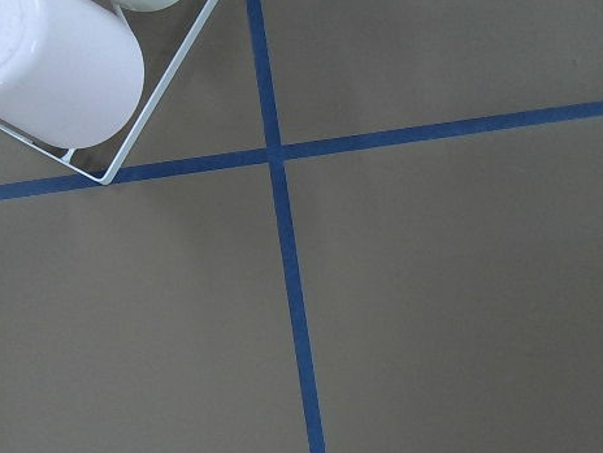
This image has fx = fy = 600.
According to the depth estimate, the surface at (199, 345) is 385 mm from the camera.
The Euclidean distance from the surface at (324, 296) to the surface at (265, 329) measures 44 mm.
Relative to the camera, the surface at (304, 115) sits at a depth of 400 mm.
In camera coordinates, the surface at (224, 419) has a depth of 382 mm.
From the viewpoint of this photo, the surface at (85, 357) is 381 mm away.
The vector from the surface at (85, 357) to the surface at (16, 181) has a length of 123 mm.
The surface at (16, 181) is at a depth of 388 mm.
